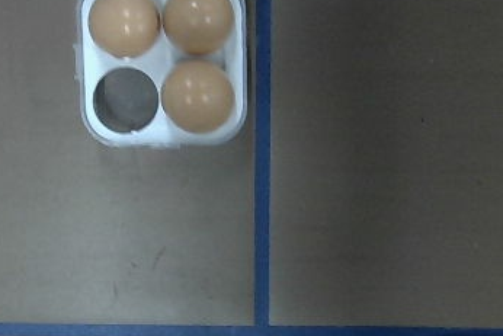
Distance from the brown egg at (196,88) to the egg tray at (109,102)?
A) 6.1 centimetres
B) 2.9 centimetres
A) 6.1 centimetres
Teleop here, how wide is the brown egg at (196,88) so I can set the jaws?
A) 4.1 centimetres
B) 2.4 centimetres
A) 4.1 centimetres
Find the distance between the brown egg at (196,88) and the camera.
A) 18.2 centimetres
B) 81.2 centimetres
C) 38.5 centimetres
C) 38.5 centimetres
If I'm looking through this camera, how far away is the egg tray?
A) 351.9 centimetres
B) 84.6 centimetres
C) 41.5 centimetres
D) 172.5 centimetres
C) 41.5 centimetres
